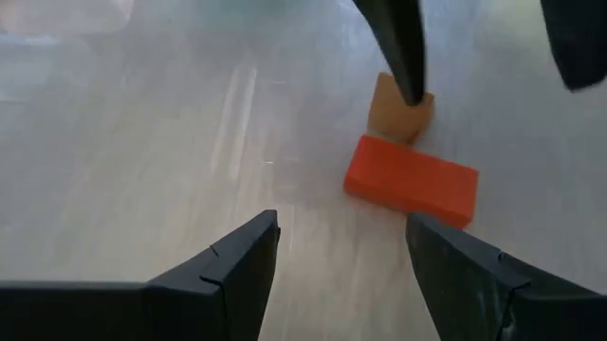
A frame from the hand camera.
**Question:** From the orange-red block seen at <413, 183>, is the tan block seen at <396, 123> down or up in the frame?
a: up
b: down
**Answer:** a

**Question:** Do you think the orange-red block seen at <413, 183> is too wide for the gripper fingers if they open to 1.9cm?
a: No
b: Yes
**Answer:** b

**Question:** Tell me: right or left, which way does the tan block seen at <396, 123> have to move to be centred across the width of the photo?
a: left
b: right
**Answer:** a

